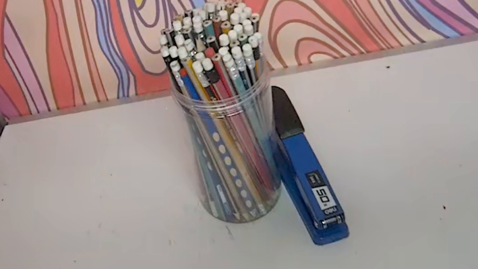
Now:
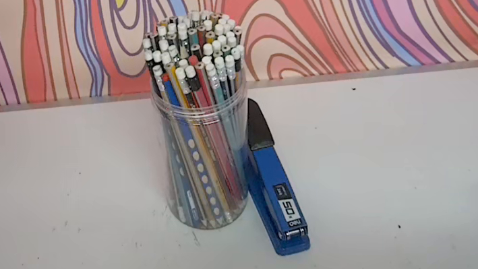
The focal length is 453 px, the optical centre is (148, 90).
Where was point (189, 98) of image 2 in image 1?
[209, 91]
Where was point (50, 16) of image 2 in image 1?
[72, 22]
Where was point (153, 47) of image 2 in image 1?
[169, 43]
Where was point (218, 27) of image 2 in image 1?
[234, 16]
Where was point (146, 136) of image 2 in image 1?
[174, 133]
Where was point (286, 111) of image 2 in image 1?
[316, 96]
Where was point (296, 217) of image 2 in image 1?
[332, 204]
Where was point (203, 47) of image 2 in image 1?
[219, 38]
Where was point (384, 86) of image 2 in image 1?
[421, 61]
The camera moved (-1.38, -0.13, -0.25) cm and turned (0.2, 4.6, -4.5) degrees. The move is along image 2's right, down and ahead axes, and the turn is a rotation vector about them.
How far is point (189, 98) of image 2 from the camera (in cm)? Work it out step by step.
In image 1: (209, 91)
Lens distortion: small
With the camera's turn undone = (209, 91) rotated by (-0.2, -4.6, 4.5) degrees = (172, 96)
Parallax in x = 172 − 189 = -17 px
Pixels from centre = 172 − 148 = 24 px
Depth = (focal length × move right − pixels from centre × move ahead) ÷ parallax = (453 × (-1.38) − 24 × (-0.25)) ÷ (-17) = (-625.14 − (-6)) ÷ (-17) = -619.14 ÷ (-17) = 36.4 cm
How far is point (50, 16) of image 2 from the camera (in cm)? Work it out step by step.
In image 1: (72, 22)
Lens distortion: small, but non-square pixels can throw off triangulation
Depth by eye ≈ 59.1 cm
